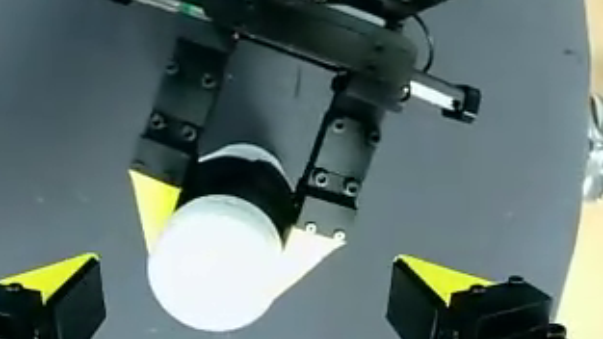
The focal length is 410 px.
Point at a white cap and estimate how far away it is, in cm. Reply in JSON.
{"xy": [212, 266], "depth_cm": 11.1}
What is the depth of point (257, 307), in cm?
11.2
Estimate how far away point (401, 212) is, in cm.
30.5
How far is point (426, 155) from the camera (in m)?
0.307
